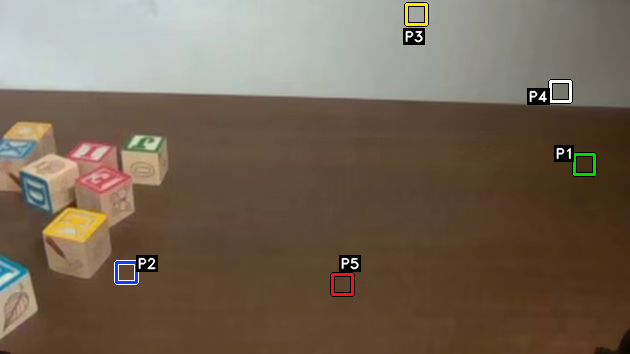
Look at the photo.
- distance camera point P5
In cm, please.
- About 36.8 cm.
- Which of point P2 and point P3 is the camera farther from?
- Point P3.
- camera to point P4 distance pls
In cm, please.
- About 66.3 cm.
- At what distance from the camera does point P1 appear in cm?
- About 55.0 cm.
